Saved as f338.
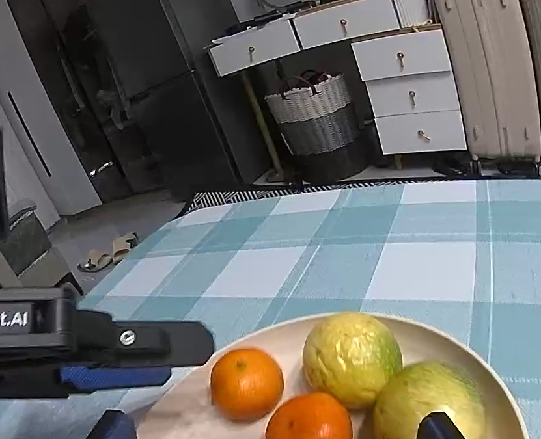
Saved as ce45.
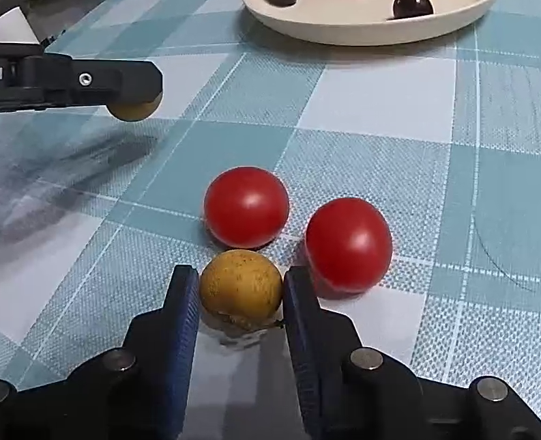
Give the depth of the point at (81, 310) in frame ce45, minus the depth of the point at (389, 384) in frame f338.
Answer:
2.4 centimetres
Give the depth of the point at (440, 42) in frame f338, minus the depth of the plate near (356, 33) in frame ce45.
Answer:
112.1 centimetres
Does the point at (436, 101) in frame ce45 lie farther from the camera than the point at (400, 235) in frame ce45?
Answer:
yes
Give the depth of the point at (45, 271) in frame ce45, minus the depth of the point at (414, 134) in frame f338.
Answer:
-142.3 centimetres
